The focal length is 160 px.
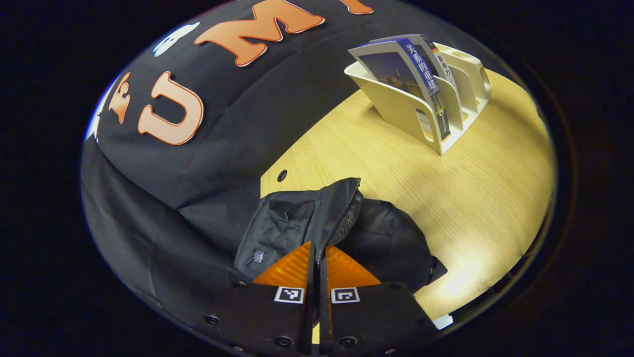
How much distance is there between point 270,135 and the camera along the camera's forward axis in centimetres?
61.0

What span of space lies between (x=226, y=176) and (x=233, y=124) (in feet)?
0.982

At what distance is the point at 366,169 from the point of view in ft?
1.184

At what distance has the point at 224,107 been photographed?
0.445 m

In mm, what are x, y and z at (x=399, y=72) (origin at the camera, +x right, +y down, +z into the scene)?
(146, -215, 181)

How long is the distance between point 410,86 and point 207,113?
622 mm

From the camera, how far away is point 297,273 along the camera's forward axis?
8.7 cm

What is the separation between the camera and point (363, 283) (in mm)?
75

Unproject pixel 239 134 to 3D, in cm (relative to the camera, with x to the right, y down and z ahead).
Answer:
(-30.3, -21.6, 55.4)

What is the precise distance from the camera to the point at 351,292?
0.205 ft

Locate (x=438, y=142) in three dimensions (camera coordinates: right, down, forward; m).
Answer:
(0.225, -0.082, 0.216)

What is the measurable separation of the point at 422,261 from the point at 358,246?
10.7 cm

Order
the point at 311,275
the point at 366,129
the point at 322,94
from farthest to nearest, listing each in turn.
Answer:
the point at 322,94, the point at 366,129, the point at 311,275

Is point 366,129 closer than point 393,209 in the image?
No

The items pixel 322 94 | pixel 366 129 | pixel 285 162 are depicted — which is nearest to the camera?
pixel 366 129

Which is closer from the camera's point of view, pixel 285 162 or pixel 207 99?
pixel 207 99

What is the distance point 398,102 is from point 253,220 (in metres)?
0.492

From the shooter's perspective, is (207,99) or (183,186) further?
(183,186)

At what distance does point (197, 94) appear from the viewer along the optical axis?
0.358 metres

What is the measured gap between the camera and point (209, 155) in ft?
1.867

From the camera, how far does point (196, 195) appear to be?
2.202 feet

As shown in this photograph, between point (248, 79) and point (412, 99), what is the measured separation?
0.502 meters

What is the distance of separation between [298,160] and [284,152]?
0.148m
